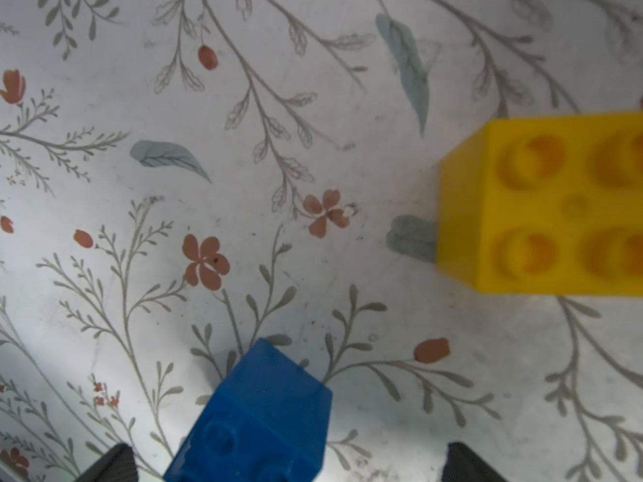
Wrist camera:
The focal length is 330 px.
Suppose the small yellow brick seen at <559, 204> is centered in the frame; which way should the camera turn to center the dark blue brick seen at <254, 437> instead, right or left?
left
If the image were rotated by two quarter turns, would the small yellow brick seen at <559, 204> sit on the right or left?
left
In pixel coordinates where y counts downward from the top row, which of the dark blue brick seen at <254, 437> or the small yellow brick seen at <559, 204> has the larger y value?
the dark blue brick
